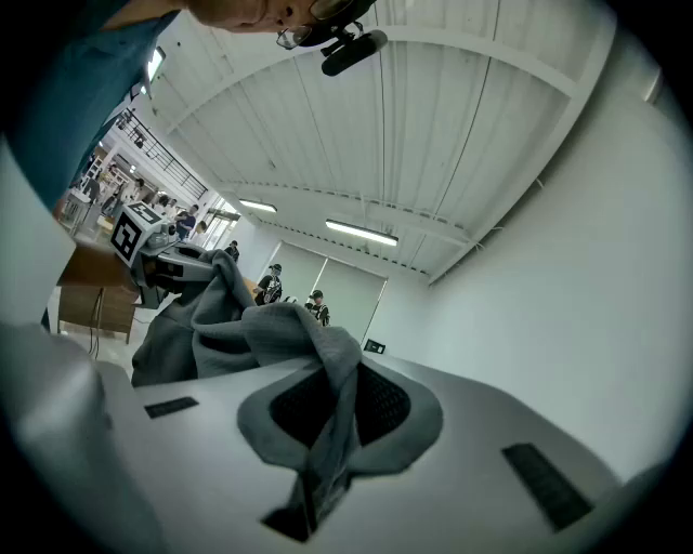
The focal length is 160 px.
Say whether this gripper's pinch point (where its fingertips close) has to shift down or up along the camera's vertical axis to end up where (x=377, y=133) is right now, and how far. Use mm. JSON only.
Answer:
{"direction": "up", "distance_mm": 1383}

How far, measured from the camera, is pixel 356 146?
4.726 feet

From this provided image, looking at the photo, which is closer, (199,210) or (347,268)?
(347,268)

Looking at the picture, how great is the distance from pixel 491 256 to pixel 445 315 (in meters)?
1.159

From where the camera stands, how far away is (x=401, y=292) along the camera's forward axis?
359.7cm

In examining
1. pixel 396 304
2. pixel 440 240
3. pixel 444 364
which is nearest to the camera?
pixel 444 364

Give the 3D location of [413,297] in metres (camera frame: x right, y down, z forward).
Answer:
(1.470, 0.458, 3.492)

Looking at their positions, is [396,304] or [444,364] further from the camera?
[396,304]

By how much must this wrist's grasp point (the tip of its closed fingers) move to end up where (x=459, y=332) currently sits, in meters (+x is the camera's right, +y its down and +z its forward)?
(1.309, 0.599, 1.519)

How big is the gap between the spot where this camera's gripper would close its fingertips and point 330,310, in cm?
394.3

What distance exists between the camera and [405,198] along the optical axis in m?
1.845

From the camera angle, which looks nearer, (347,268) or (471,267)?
(471,267)

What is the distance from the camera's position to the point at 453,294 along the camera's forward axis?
219.3 centimetres

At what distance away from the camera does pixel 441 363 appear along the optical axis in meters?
1.780

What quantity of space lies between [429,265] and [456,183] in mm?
2055

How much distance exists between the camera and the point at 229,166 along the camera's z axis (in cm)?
247.2

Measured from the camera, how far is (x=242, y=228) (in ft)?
17.296

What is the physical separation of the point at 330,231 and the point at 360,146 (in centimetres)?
221.3

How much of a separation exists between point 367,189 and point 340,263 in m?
2.453

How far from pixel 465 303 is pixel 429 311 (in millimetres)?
1473

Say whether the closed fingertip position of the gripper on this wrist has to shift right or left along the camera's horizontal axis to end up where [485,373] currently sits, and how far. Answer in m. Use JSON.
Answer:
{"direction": "right", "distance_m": 1.073}

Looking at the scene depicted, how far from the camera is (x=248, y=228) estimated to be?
5135 mm

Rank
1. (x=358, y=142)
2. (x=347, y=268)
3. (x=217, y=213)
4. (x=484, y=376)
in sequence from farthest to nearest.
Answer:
(x=217, y=213)
(x=347, y=268)
(x=358, y=142)
(x=484, y=376)

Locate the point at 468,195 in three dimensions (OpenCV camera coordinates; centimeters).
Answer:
(123.6, -83.2, 134.6)

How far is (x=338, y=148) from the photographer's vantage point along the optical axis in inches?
60.79

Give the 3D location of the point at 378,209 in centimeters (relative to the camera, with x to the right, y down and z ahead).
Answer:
(42.5, -91.7, 211.5)

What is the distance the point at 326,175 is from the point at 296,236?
111.20 inches
